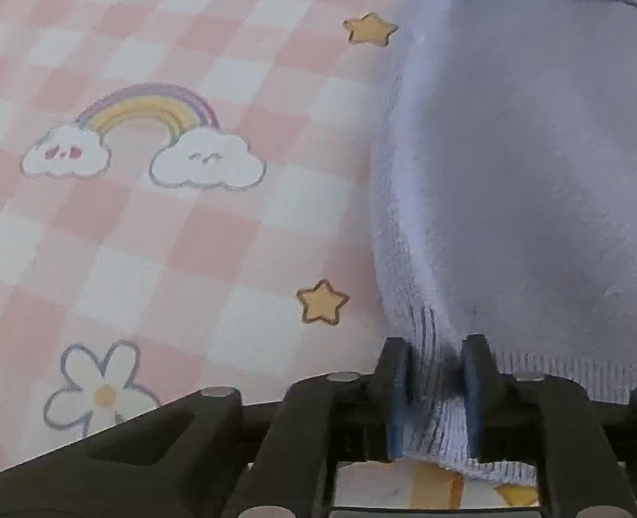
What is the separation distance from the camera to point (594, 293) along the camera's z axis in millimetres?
165

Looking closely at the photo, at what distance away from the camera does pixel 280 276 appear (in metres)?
0.191

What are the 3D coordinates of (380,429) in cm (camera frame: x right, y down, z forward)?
(1.0, 3.0, 9.7)

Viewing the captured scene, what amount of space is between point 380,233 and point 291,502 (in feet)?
0.400

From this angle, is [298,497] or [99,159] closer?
[298,497]

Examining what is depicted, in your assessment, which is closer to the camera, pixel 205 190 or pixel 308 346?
pixel 308 346

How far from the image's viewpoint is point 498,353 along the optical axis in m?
0.156

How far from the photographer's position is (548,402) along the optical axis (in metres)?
0.090

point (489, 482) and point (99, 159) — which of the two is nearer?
point (489, 482)

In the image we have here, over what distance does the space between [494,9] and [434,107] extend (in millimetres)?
86

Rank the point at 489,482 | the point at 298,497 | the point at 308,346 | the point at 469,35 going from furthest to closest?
the point at 469,35 > the point at 308,346 > the point at 489,482 > the point at 298,497

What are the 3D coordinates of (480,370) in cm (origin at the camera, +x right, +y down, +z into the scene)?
(3.2, 2.3, 11.1)

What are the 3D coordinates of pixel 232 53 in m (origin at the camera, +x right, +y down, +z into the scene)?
(-0.042, -0.092, 0.251)

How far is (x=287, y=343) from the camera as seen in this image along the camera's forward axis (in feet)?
0.587

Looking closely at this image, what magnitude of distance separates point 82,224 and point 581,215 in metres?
0.181

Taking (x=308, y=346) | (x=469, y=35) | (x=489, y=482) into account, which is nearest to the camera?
(x=489, y=482)

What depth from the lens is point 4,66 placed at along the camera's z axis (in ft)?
0.825

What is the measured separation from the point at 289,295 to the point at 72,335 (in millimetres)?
76

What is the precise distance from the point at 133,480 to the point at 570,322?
5.27 inches

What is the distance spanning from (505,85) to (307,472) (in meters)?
0.196

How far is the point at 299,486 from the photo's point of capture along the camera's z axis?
0.233 feet

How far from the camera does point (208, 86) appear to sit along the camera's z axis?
0.239m

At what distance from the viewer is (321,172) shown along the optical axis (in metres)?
0.214
